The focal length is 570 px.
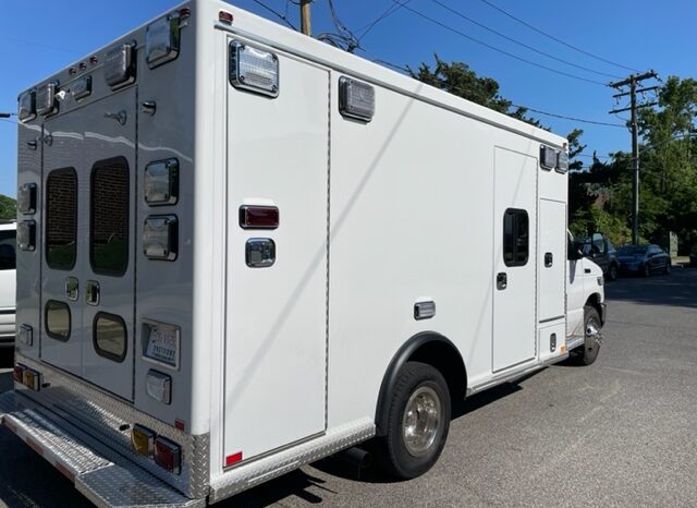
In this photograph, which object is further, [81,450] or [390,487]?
[390,487]

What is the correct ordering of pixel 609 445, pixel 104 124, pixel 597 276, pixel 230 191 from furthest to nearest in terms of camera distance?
pixel 597 276
pixel 609 445
pixel 104 124
pixel 230 191

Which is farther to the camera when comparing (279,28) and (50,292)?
(50,292)

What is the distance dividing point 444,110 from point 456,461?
263 centimetres

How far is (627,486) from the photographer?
3957 mm

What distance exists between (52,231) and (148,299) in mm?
1482

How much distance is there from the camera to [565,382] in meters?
6.71

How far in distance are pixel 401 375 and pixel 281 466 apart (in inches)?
43.8

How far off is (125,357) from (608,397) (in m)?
5.05

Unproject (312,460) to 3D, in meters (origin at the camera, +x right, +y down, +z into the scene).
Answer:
(-0.20, 1.14, 3.17)

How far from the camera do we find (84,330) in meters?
3.57

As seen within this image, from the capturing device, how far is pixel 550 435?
494cm

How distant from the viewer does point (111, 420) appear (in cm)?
335

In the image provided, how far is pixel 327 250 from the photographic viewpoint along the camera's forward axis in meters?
3.28

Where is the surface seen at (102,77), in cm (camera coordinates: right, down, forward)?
(-143, -102, 333)

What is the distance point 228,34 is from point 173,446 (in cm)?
200

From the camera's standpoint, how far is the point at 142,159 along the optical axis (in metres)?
3.02

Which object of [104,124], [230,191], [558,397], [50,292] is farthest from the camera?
[558,397]

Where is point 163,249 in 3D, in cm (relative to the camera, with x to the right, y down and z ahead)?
(-90, -2, 281)

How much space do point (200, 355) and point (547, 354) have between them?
3.96m

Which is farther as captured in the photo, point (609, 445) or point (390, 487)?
point (609, 445)

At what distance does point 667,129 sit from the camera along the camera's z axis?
2018 inches

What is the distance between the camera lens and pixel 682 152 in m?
51.3
